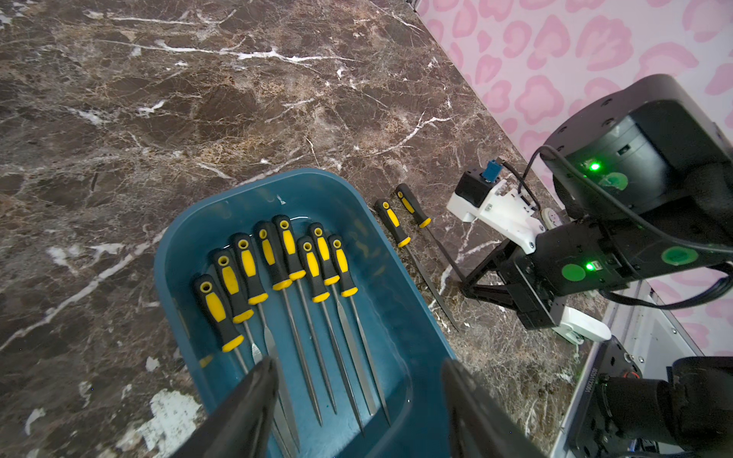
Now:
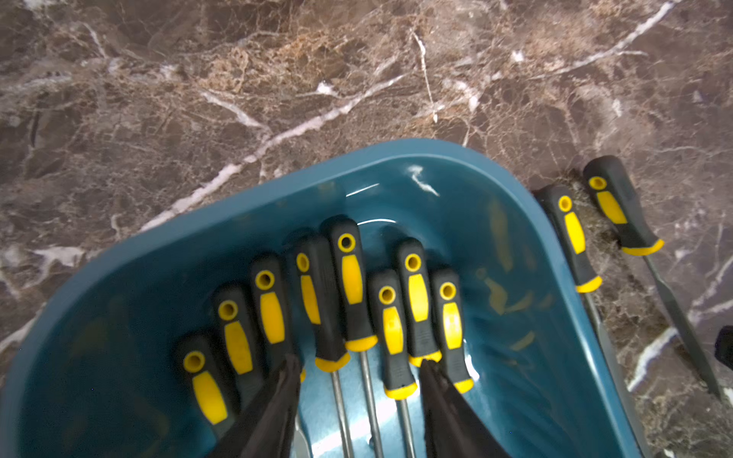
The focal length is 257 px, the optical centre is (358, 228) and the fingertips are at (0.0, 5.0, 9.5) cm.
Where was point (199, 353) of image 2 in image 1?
[208, 282]
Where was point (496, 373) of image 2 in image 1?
[371, 287]
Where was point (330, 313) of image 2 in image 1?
[279, 258]
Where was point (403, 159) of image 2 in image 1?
[304, 175]
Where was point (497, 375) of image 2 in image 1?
[372, 288]
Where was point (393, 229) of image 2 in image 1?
[308, 221]
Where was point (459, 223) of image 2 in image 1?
[337, 213]
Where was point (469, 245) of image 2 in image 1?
[344, 223]
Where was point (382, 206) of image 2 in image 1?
[301, 210]
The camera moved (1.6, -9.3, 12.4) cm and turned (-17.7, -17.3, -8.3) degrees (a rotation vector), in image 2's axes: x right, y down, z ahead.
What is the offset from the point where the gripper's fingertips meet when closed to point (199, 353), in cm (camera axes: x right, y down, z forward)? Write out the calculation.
In image 1: (208, 282)
Lens distortion: small
Corrected for the turn = (208, 282) rotated by (17.7, 17.3, 8.3) degrees = (300, 186)
Disparity in y = 186 − 353 = -167 px
Pixels from centre = 186 − 228 = -42 px
Depth = (focal length × move down − pixels from centre × move ahead) / disparity = (257 × (-9.3) − (-42) × 12.4) / (-167) = (-2390.1 − (-520.8)) / (-167) = -1869.3 / (-167) = 11.2 cm
Right of the camera ≈ -6.9 cm
Down from the camera ≈ 5.1 cm
From the fingertips = (right, down, depth) − fingertips = (-6.9, 5.1, 11.2) − (0.0, 5.0, 9.5) = (-6.9, 0.1, 1.7) cm
Between the fingers? no
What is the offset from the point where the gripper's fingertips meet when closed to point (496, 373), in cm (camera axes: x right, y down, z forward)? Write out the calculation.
In image 1: (371, 287)
Lens distortion: small
Corrected for the turn = (371, 287) rotated by (17.7, 17.3, 8.3) degrees = (448, 214)
Disparity in y = 214 − 373 = -159 px
Pixels from centre = 214 − 228 = -14 px
Depth = (focal length × move down − pixels from centre × move ahead) / disparity = (257 × (-9.3) − (-14) × 12.4) / (-159) = (-2390.1 − (-173.6)) / (-159) = -2216.5 / (-159) = 13.9 cm
Right of the camera ≈ 7.5 cm
Down from the camera ≈ 7.3 cm
From the fingertips = (right, down, depth) − fingertips = (7.5, 7.3, 13.9) − (0.0, 5.0, 9.5) = (7.5, 2.3, 4.4) cm
Between the fingers? no
